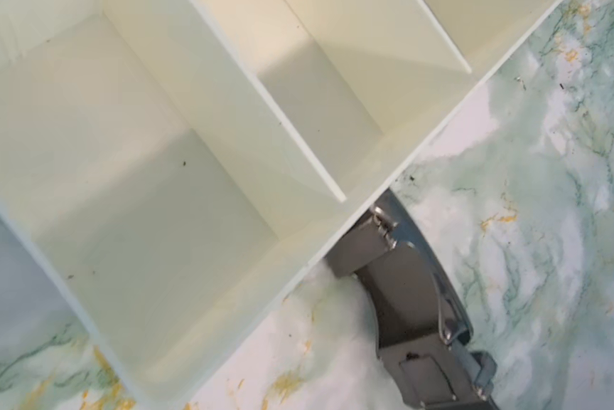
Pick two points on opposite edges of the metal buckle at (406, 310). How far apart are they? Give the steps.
Real size ≈ 3.5 cm
Edge pixels: (377, 326), (452, 286)
Apparent size = √((452 - 377)² + (326 - 286)²) = 85 px
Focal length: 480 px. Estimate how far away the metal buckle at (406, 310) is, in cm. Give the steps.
Distance = focal length × real size / apparent size = 480 × 3.5 / 85 = 19.8 cm
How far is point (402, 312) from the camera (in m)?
0.19
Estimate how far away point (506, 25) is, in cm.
23.7
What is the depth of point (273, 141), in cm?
15.5
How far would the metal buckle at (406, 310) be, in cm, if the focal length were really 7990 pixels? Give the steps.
Distance = focal length × real size / apparent size = 7990 × 3.5 / 85 = 329.0 cm
